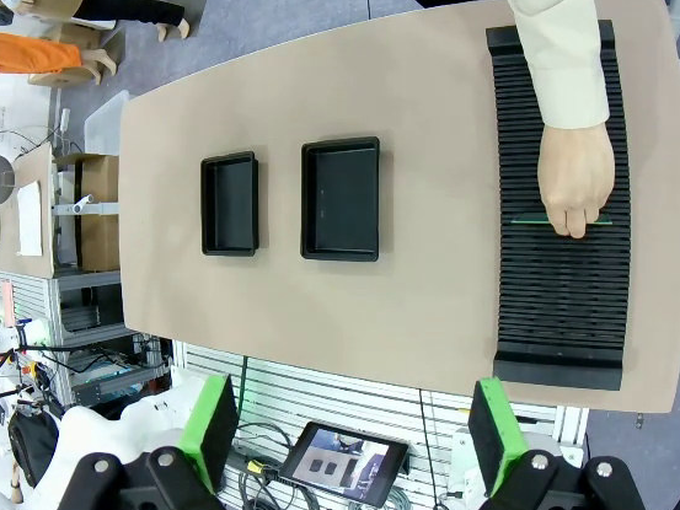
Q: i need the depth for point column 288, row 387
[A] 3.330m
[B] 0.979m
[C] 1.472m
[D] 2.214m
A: [B] 0.979m
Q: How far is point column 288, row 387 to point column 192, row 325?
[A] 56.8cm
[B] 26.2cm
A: [B] 26.2cm
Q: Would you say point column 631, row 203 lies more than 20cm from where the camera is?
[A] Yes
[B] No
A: [A] Yes
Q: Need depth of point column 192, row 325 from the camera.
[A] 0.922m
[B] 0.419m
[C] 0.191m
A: [A] 0.922m
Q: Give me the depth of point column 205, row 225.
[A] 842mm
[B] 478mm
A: [A] 842mm
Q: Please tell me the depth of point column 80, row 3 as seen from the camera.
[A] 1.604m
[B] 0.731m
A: [A] 1.604m
